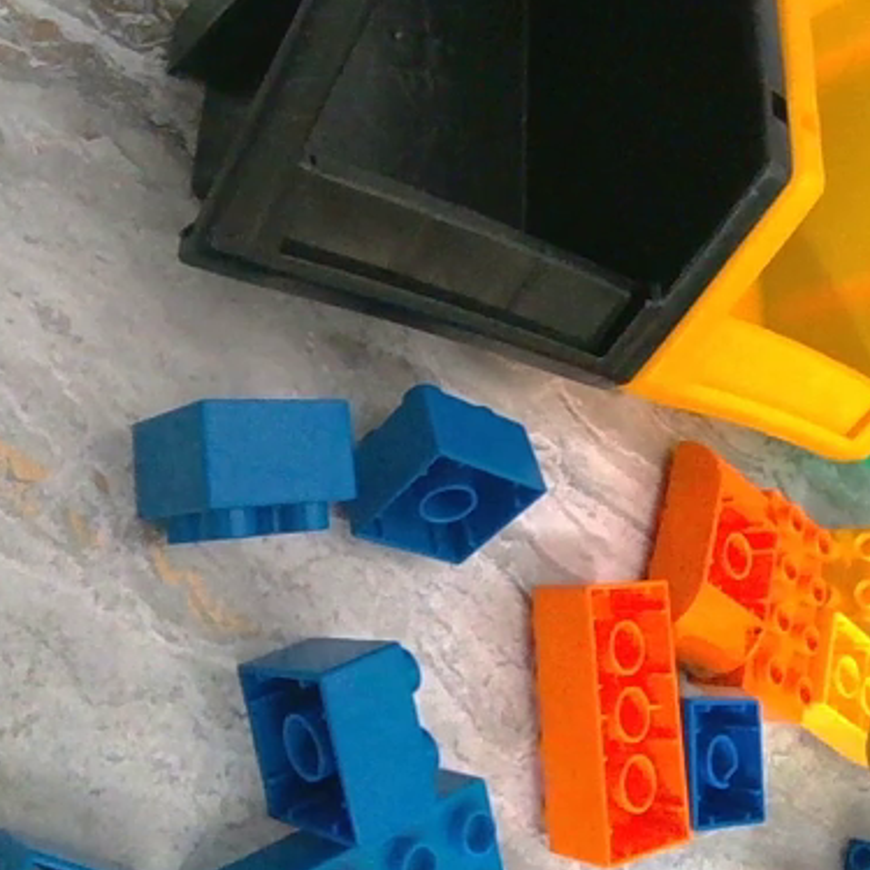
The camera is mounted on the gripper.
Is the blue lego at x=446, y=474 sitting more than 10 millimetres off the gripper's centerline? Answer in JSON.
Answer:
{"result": true}
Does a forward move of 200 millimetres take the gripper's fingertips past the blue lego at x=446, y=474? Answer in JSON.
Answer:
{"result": true}
